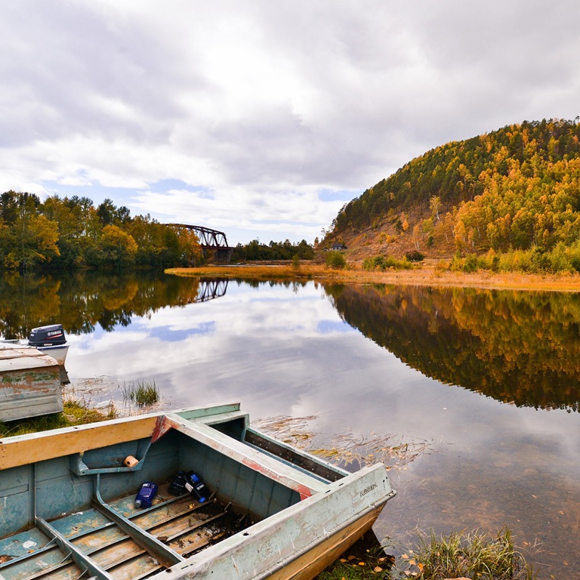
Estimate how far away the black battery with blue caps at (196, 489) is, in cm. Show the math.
Edge pixels: (186, 473), (206, 500)
Actual size ≈ 40.1 cm
Size in pixels = √((206 - 186)² + (500 - 473)²) = 34 px
Focal length ≈ 450 px
Distance = focal length × actual size / size in pixels = 450 × 40.1 / 34 = 530.7 cm
